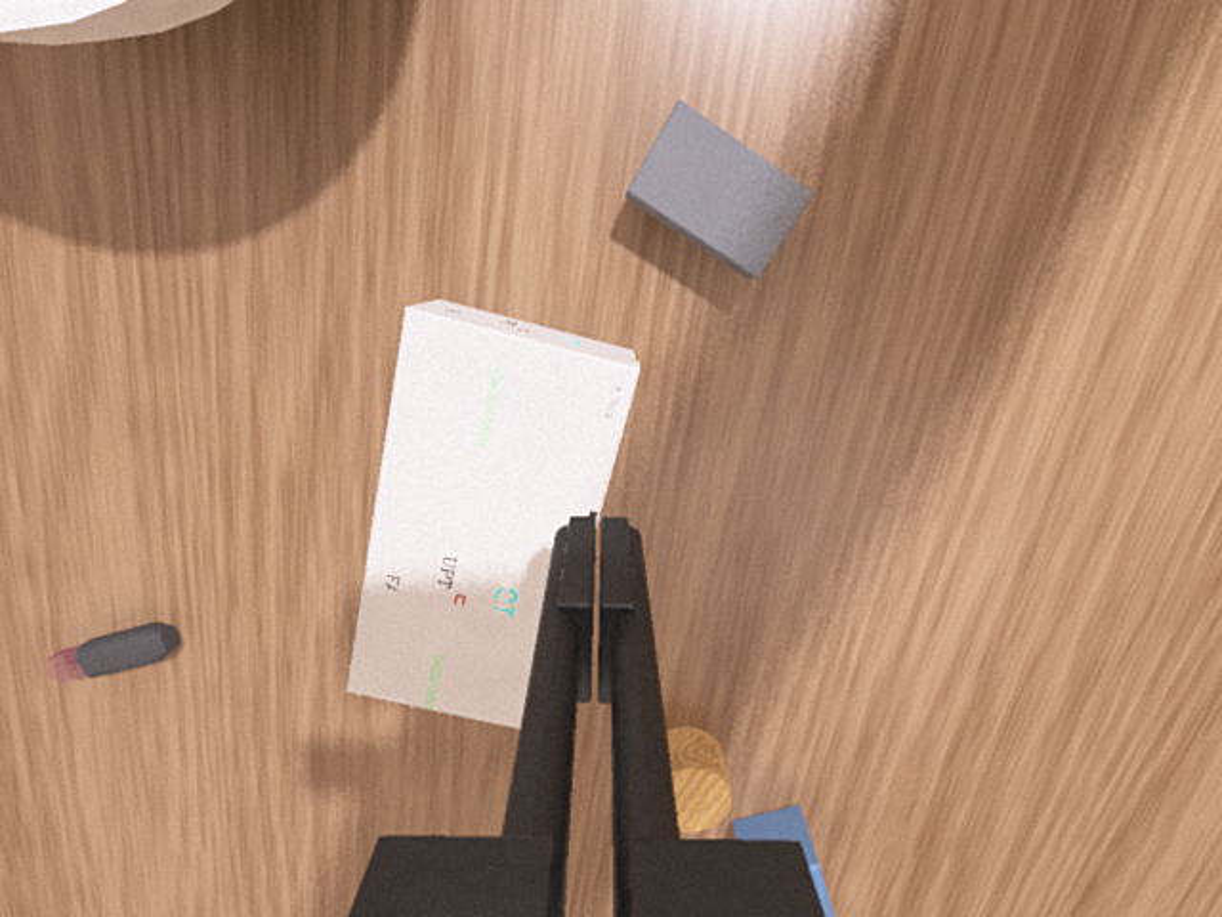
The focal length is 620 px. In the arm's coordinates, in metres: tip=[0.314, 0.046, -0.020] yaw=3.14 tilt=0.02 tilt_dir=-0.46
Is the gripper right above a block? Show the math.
Block: at (716, 191)
Spot straight below the gripper: (602, 486)
Offset right in the picture ≈ 0.032 m
Offset up in the picture ≈ 0.087 m
Picture right, in the arm's axes = (cos(yaw), sin(yaw)) = (cos(3.14), sin(3.14)) = (-1.000, 0.002)
Picture up, in the arm's axes = (-sin(yaw), cos(yaw)) = (-0.002, -1.000)
Move = offset right * picture right + offset up * picture up = 0.032 * (-1.000, 0.002) + 0.087 * (-0.002, -1.000) = (-0.032, -0.087) m
Target = tip + move = (0.314, 0.046) + (-0.032, -0.087) = (0.282, -0.041) m
Distance to move = sqrt((-0.032)^2 + (-0.087)^2) = 0.093 m
Lined up (within 0.02 m)? 0.093 >= 0.02, so no
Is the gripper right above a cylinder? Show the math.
Cylinder: at (697, 778)
Spot straight below the gripper: (602, 486)
Offset right in the picture ≈ 0.041 m
Offset up in the picture ≈ -0.129 m
Picture right, in the arm's axes = (cos(yaw), sin(yaw)) = (cos(3.14), sin(3.14)) = (-1.000, 0.002)
Picture up, in the arm's axes = (-sin(yaw), cos(yaw)) = (-0.002, -1.000)
Move = offset right * picture right + offset up * picture up = 0.041 * (-1.000, 0.002) + (-0.129) * (-0.002, -1.000) = (-0.041, 0.129) m
Target = tip + move = (0.314, 0.046) + (-0.041, 0.129) = (0.273, 0.175) m
Distance to move = sqrt((-0.041)^2 + 0.129^2) = 0.135 m
Lined up (within 0.02 m)? 0.135 >= 0.02, so no
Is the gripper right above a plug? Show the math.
Plug: at (115, 652)
Spot straight below the gripper: (602, 486)
Offset right in the picture ≈ -0.189 m
Offset up in the picture ≈ -0.084 m
Picture right, in the arm's axes = (cos(yaw), sin(yaw)) = (cos(3.14), sin(3.14)) = (-1.000, 0.002)
Picture up, in the arm's axes = (-sin(yaw), cos(yaw)) = (-0.002, -1.000)
Move = offset right * picture right + offset up * picture up = -0.189 * (-1.000, 0.002) + (-0.084) * (-0.002, -1.000) = (0.189, 0.084) m
Target = tip + move = (0.314, 0.046) + (0.189, 0.084) = (0.503, 0.130) m
Distance to move = sqrt(0.189^2 + 0.084^2) = 0.207 m
Lined up (within 0.02 m)? 0.207 >= 0.02, so no
